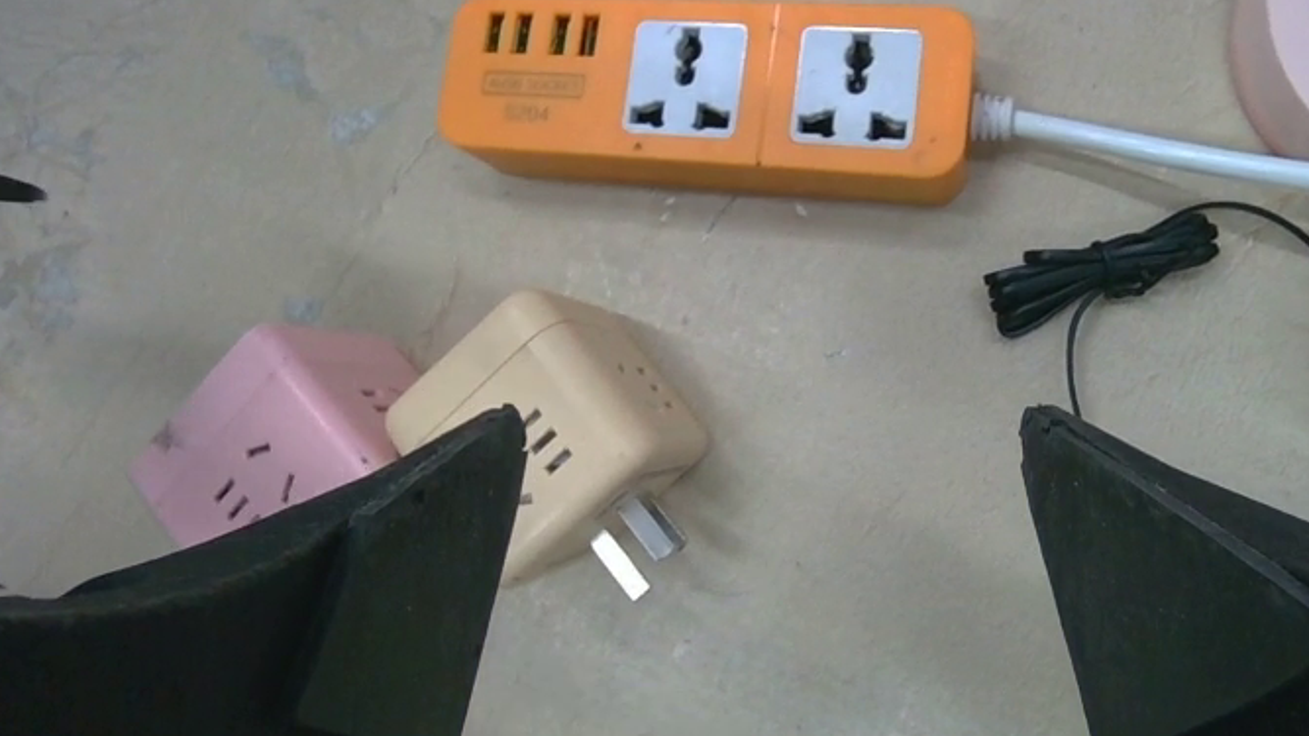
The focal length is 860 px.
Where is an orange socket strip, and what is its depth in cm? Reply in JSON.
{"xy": [758, 97], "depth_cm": 23.9}
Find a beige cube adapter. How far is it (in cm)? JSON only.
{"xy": [550, 358], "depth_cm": 21.2}
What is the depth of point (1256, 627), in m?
0.078
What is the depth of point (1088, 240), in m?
0.245
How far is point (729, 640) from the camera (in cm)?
24.9
